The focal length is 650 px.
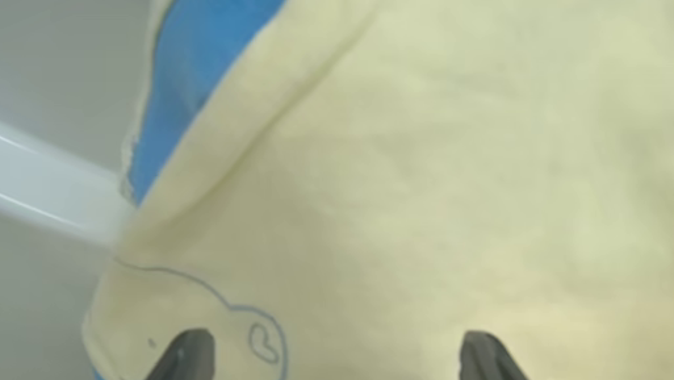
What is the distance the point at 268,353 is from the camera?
0.455ft

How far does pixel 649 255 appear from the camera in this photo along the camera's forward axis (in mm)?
124

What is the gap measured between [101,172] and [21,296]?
2.56 inches

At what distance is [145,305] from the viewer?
0.155 meters

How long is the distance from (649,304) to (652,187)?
0.023 metres

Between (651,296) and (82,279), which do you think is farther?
(82,279)

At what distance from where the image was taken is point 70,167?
18.7 cm

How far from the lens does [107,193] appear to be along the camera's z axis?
7.52 inches

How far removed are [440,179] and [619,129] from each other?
3.5 centimetres

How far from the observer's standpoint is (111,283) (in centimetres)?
15.7

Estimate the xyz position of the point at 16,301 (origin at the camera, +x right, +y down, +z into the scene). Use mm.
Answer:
(-113, 39, 223)

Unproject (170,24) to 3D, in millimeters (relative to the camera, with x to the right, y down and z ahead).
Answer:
(-31, -31, 124)

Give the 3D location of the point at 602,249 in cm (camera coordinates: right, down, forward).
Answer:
(5.1, 1.1, 12.3)

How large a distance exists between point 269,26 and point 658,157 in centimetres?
7.5

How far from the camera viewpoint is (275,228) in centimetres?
12.2

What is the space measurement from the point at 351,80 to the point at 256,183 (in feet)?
0.084

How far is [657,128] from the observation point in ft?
0.395

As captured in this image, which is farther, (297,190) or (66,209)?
(66,209)

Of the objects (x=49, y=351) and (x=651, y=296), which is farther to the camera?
(x=49, y=351)

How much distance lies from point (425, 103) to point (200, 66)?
41mm

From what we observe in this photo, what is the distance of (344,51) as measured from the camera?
0.356 ft
